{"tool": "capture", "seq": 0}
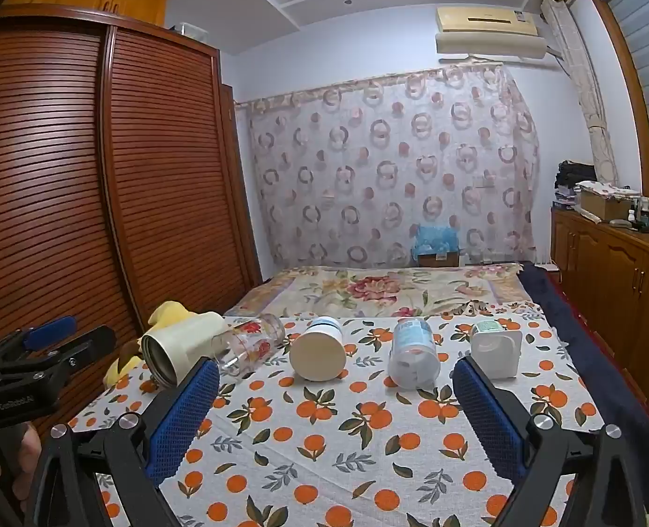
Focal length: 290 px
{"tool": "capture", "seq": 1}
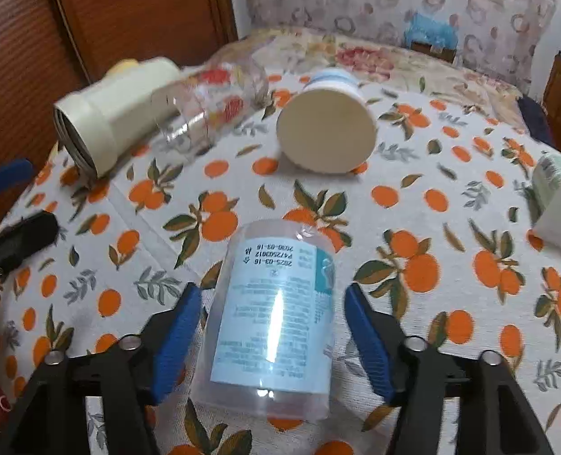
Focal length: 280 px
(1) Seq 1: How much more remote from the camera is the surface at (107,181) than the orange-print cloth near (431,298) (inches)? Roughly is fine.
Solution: 3
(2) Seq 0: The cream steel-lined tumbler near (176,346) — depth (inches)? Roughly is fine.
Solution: 14
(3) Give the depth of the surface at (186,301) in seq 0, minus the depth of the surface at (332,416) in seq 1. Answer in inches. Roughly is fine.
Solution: 40
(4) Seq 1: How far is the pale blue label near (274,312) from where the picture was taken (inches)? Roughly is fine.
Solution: 4
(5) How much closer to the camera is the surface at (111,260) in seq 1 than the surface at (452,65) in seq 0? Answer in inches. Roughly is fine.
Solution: 59
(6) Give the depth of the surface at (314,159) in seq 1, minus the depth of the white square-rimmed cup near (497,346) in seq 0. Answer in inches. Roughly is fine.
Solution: -3
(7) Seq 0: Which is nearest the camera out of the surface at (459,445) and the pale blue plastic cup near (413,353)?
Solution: surface at (459,445)
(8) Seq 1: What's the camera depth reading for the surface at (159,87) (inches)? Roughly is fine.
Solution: 9
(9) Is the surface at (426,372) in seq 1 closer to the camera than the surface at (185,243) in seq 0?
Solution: yes
